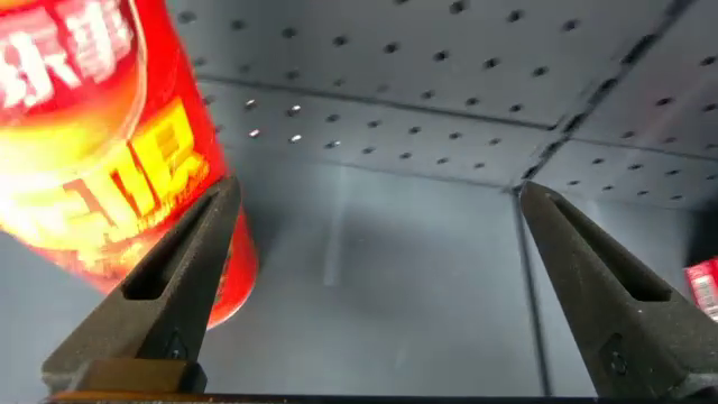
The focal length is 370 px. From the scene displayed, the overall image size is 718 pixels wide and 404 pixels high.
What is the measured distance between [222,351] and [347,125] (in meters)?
0.163

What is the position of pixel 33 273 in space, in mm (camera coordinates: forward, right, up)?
(229, -202, -45)

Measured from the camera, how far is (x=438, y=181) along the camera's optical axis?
30.2cm

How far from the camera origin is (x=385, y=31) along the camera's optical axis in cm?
20.0

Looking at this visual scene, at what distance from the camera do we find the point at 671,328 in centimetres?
7.0

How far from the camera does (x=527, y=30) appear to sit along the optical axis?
0.194 metres

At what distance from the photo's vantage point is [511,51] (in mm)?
205

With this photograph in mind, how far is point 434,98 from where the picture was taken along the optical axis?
23.8 centimetres

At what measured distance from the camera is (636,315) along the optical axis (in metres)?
0.073

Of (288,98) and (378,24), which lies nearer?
(378,24)

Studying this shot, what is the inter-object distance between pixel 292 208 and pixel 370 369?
124 millimetres

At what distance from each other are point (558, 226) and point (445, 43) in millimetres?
141

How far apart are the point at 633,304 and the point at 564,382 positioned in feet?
0.609

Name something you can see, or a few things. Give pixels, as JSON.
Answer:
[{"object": "red can", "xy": [112, 146]}]

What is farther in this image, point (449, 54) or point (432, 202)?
point (432, 202)

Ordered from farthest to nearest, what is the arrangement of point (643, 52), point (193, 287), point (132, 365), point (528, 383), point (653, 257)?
point (653, 257) → point (528, 383) → point (643, 52) → point (193, 287) → point (132, 365)

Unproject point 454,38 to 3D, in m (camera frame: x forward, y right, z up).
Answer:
(0.202, 0.054, 0.090)

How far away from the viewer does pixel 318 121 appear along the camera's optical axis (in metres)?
0.251
